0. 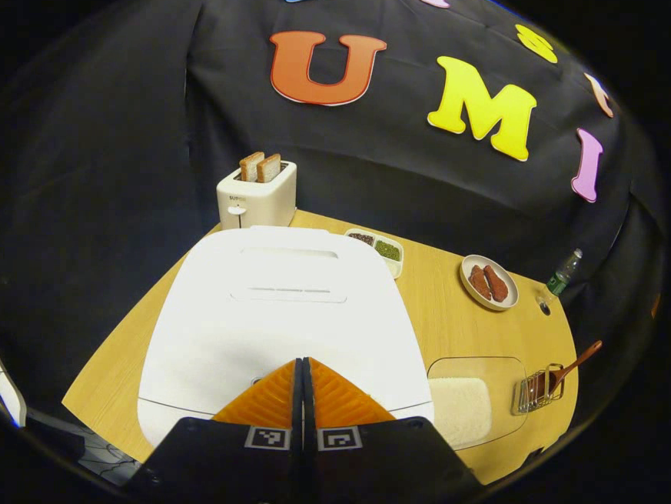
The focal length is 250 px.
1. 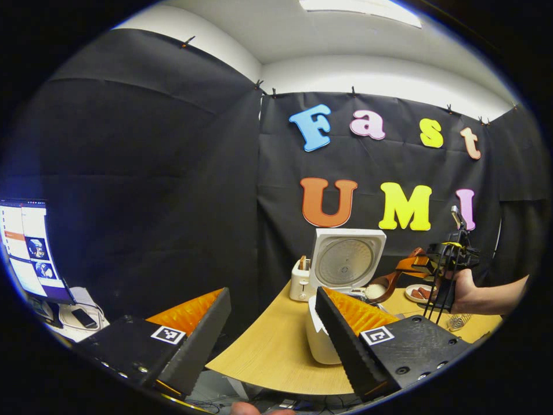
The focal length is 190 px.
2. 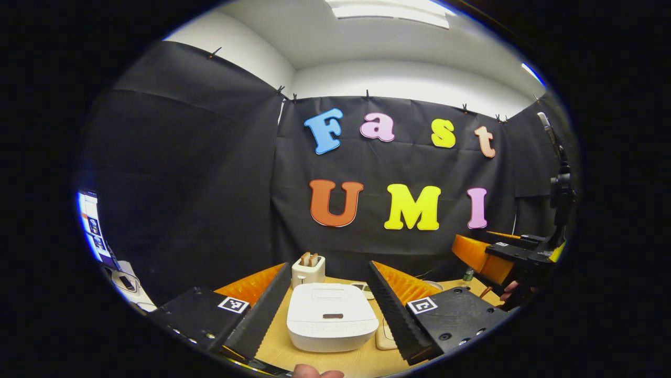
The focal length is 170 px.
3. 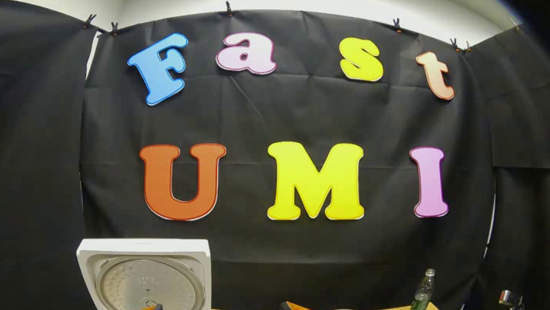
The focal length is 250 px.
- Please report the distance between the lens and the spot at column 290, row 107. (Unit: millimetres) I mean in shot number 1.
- 1032 mm
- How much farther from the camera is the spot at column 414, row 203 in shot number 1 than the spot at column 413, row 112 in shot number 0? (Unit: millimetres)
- 304 mm
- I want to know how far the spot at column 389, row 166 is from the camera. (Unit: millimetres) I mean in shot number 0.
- 621 mm
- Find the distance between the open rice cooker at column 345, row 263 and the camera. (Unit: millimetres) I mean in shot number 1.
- 516 mm
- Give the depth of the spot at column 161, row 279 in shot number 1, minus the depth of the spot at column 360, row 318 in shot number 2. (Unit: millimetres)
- 239 mm
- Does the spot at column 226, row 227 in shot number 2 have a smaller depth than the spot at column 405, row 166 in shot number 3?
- yes
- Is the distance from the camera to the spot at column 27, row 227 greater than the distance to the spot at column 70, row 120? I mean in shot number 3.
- no
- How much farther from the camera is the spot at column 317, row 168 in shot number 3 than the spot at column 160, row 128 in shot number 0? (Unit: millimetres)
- 366 mm
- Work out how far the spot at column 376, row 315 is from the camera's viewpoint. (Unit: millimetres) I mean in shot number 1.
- 83 mm
